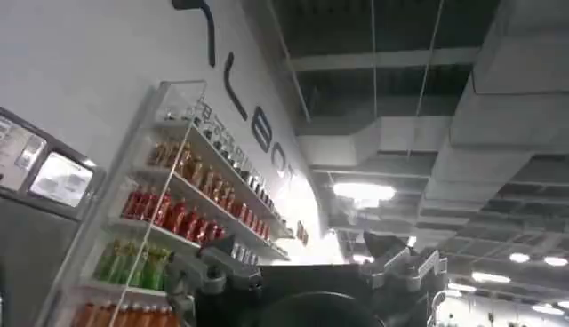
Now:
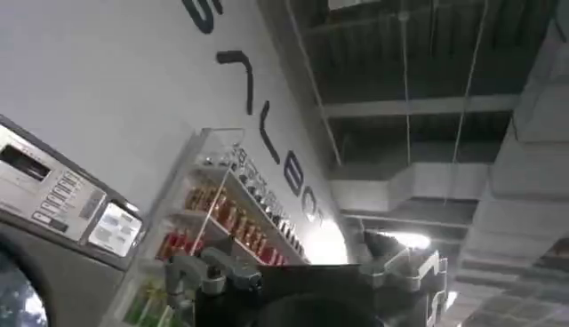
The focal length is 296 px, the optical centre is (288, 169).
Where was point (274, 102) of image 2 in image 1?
[238, 54]
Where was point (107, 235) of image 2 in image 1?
[52, 185]
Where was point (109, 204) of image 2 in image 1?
[51, 153]
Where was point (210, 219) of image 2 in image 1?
[174, 174]
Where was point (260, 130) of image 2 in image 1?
[225, 84]
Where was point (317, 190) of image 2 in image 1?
[286, 146]
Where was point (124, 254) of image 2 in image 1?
[75, 204]
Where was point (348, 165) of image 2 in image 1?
[316, 120]
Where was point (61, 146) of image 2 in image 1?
out of view
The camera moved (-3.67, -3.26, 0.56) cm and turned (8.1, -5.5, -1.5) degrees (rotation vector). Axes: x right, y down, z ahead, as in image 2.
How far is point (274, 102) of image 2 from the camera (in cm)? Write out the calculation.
Match in image 1: (238, 54)
Lens distortion: small
Without the rotation = (238, 54) rotated by (-8.1, 5.5, 1.5) degrees = (271, 100)
Disparity in x = 271 - 274 = -3 px, too small to triangulate
Estimated depth ≈ 316.5 cm
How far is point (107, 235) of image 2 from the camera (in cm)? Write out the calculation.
Match in image 1: (52, 185)
Lens distortion: small
Without the rotation = (52, 185) rotated by (-8.1, 5.5, 1.5) degrees = (91, 219)
Disparity in x = 91 - 107 = -16 px
Pixels from centre = 91 - 288 = -197 px
Depth = (focal length × move right - pixels from centre × move ahead) / disparity = (296 × (-3.67) - (-197) × 0.56) / (-16) = (-1086.32 - (-110.32)) / (-16) = -976 / (-16) = 61.0 cm
